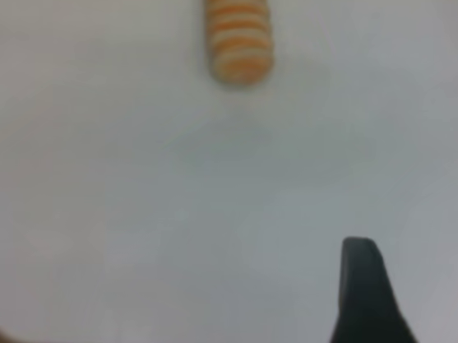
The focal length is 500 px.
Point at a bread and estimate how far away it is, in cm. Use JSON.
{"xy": [237, 16], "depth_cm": 46.3}
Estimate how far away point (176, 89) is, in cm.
46.7
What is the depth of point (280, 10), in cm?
52.2
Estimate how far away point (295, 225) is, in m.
0.436
